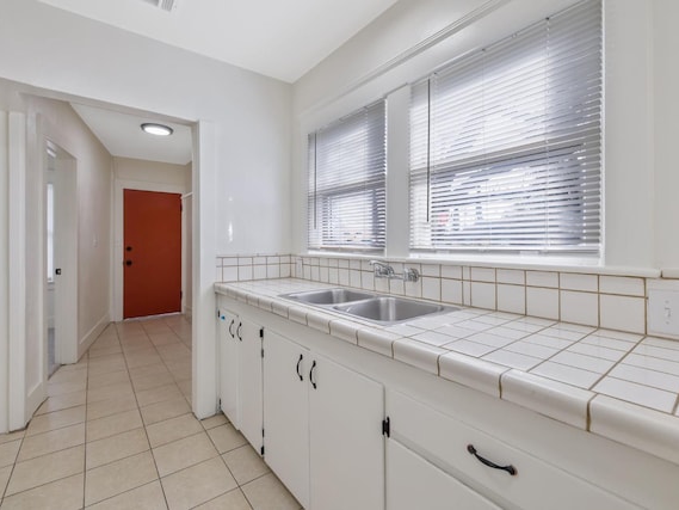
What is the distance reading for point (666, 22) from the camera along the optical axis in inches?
37.2

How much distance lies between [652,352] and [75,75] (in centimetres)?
279

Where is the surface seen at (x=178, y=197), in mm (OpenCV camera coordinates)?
(-2727, -968, 5440)

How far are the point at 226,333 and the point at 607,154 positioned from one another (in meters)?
2.14

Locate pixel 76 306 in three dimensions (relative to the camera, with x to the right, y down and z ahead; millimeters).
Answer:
(-2627, 514, 3214)

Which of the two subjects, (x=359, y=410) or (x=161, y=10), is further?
(x=161, y=10)

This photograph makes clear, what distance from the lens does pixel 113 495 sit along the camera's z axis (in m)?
1.54

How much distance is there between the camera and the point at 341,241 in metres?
2.31

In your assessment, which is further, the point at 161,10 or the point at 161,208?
the point at 161,208

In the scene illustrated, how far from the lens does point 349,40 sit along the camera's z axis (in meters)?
2.11

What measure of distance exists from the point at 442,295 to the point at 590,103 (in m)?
0.93

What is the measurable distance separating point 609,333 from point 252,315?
1555mm

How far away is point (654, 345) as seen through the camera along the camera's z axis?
2.98 feet

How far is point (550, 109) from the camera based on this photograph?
48.7 inches

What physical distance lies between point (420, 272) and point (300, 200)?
133 centimetres

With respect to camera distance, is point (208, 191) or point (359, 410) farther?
point (208, 191)

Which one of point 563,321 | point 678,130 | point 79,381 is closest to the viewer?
point 678,130

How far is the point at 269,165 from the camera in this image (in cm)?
257

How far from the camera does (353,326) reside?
3.64ft

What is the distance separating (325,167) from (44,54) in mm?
1695

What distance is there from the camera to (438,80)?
5.32 ft

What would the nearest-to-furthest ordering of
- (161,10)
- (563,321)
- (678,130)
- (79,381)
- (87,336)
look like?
(678,130) < (563,321) < (161,10) < (79,381) < (87,336)

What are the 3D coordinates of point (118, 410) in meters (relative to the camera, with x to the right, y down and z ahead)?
(-1.60, 1.12, 2.32)
